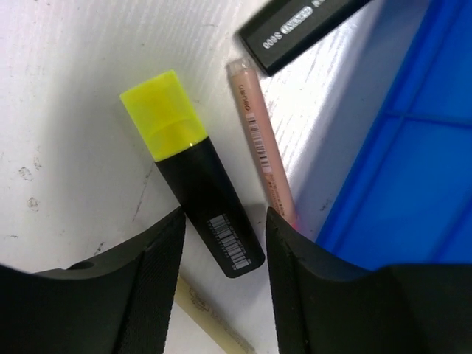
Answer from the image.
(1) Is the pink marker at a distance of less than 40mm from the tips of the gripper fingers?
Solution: No
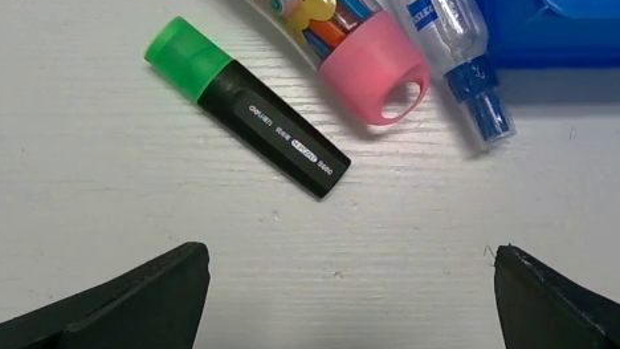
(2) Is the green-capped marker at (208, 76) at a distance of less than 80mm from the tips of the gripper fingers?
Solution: No
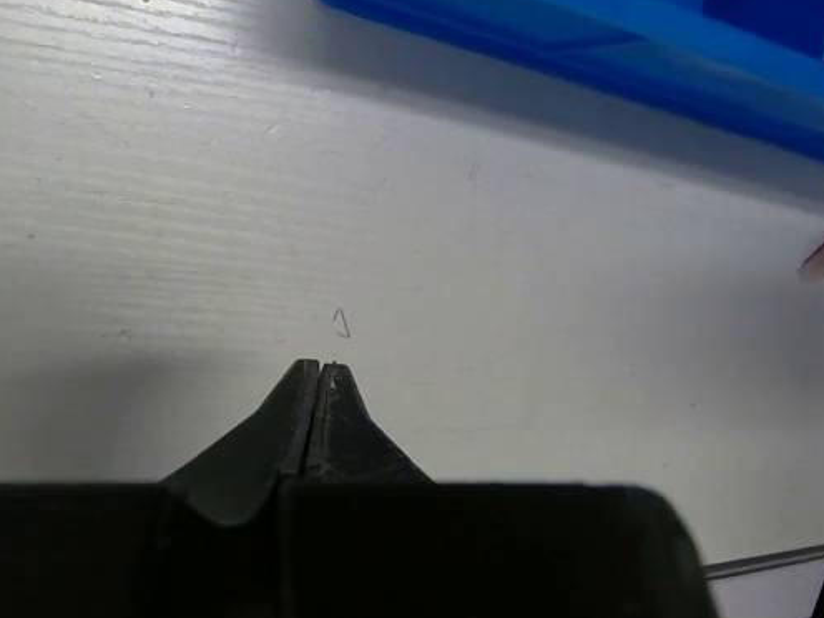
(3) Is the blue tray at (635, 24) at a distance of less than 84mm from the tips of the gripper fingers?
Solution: No
